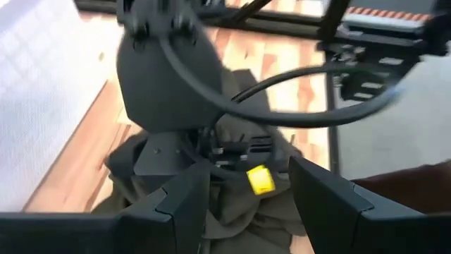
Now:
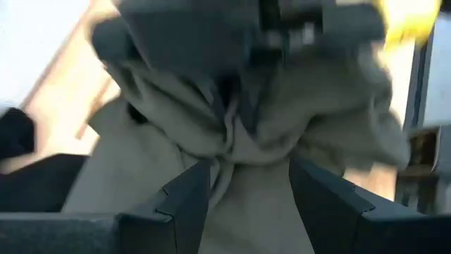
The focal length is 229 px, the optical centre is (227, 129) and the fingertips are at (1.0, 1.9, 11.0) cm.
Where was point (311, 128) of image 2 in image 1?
[261, 207]
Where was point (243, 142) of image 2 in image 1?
[212, 224]
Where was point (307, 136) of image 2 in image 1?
[261, 214]
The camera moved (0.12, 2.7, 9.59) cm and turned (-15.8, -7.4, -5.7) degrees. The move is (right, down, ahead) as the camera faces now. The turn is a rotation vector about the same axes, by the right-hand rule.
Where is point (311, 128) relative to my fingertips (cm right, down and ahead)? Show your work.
Same point in image 1: (261, 207)
Lens distortion: small
Without the rotation = (261, 207) rotated by (15.8, 7.4, 5.7) degrees = (285, 146)
Disparity in x = 285 − 311 = -26 px
Pixels from centre = 285 − 227 = 58 px
Depth = (focal length × move right − pixels from centre × move ahead) / disparity = (229 × 0.12 − 58 × 9.59) / (-26) = (27.48 − 556.22) / (-26) = -528.74 / (-26) = 20.3 cm
Right of the camera = (x − centre x) × depth / focal length = (311 − 227) × 20.3 / 229 = 7.4 cm
Down from the camera = (y − centre y) × depth / focal length = (128 − 129) × 20.3 / 229 = -0.1 cm
Offset = (right, down, depth) − fingertips = (7.4, -0.1, 20.3) − (1.0, 1.9, 11.0) = (6.4, -2.0, 9.3) cm
Between the fingers? no
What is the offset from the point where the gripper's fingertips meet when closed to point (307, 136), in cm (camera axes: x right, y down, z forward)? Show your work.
Same point in image 1: (261, 214)
Lens distortion: small
Without the rotation = (261, 214) rotated by (15.8, 7.4, 5.7) degrees = (284, 153)
Disparity in x = 284 − 307 = -23 px
Pixels from centre = 284 − 227 = 57 px
Depth = (focal length × move right − pixels from centre × move ahead) / disparity = (229 × 0.12 − 57 × 9.59) / (-23) = (27.48 − 546.63) / (-23) = -519.15 / (-23) = 22.6 cm
Right of the camera = (x − centre x) × depth / focal length = (307 − 227) × 22.6 / 229 = 7.9 cm
Down from the camera = (y − centre y) × depth / focal length = (136 − 129) × 22.6 / 229 = 0.7 cm
Offset = (right, down, depth) − fingertips = (7.9, 0.7, 22.6) − (1.0, 1.9, 11.0) = (6.9, -1.2, 11.6) cm
Between the fingers? no
